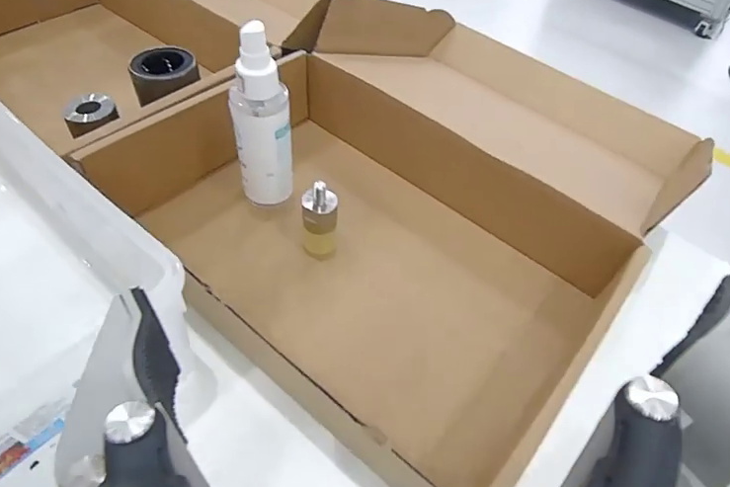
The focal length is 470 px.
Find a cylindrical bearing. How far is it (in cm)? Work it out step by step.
Location: (162, 69)
Edges: (133, 83), (192, 55)
Apparent size = √((192 - 133)² + (83 - 55)²) = 65 px
Physical size ≈ 5.1 cm
Depth = focal length × physical size / apparent size = 470 × 5.1 / 65 = 36.9 cm
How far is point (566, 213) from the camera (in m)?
0.340
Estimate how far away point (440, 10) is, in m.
0.546
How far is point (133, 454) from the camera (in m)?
0.074
